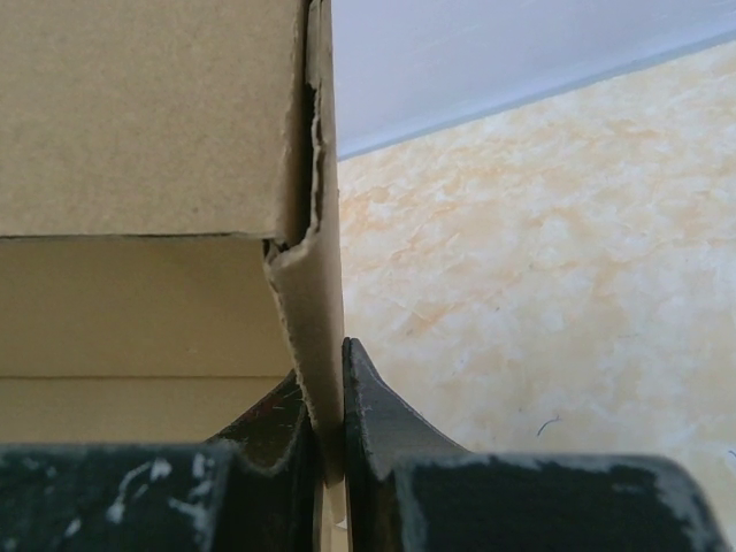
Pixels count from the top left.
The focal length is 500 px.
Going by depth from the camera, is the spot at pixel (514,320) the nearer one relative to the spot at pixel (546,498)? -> no
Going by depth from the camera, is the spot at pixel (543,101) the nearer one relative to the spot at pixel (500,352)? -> no
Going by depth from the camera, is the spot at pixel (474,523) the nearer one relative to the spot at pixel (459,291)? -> yes
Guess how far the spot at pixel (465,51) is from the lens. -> 20.7 inches
